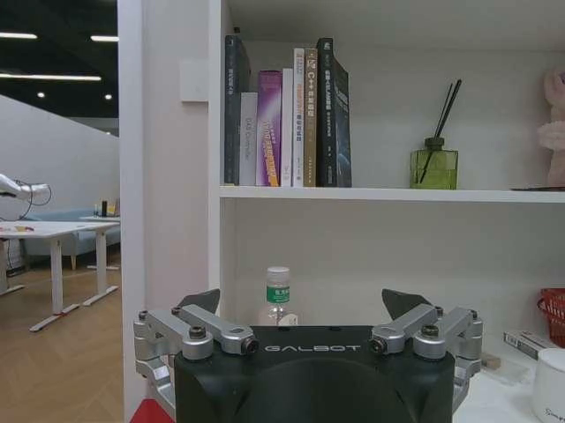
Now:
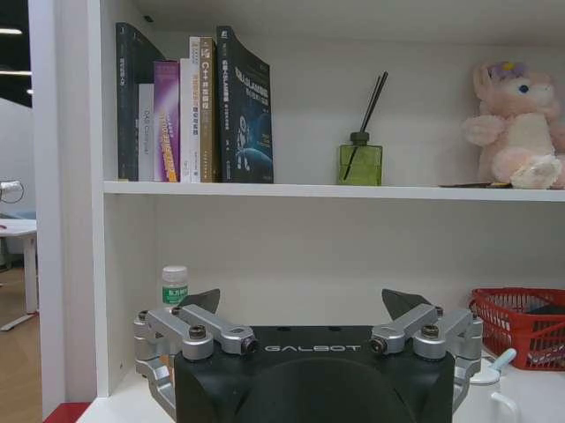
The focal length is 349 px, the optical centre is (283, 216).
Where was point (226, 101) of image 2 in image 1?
[328, 109]
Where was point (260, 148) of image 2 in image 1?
[345, 153]
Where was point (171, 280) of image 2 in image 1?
[276, 280]
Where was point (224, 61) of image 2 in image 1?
[327, 71]
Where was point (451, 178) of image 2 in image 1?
[523, 182]
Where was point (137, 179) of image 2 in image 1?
[238, 183]
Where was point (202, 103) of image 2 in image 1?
[307, 111]
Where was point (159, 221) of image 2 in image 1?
[239, 224]
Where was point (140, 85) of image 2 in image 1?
[243, 94]
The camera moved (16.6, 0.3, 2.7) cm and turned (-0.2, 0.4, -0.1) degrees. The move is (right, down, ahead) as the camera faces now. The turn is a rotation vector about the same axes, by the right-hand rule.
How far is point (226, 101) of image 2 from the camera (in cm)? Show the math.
In image 1: (328, 109)
Lens distortion: small
With the camera's turn undone = (328, 109) rotated by (0.2, -0.4, 0.1) degrees = (326, 108)
Shift in x = 326 - 226 = 100 px
Pixels from centre = 326 - 283 = 43 px
Depth = (focal length · move right - pixels from centre · move ahead) / shift = (349 · 16.6 - 43 · 2.7) / 100 = (5793.4 - 116.1) / 100 = 5677.3 / 100 = 56.8 cm
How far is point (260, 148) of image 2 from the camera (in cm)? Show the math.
In image 1: (345, 153)
Lens distortion: small
With the camera's turn undone = (345, 153) rotated by (0.2, -0.4, 0.1) degrees = (343, 152)
Shift in x = 343 - 260 = 83 px
Pixels from centre = 343 - 283 = 60 px
Depth = (focal length · move right - pixels from centre · move ahead) / shift = (349 · 16.6 - 60 · 2.7) / 83 = (5793.4 - 162) / 83 = 5631.4 / 83 = 67.8 cm
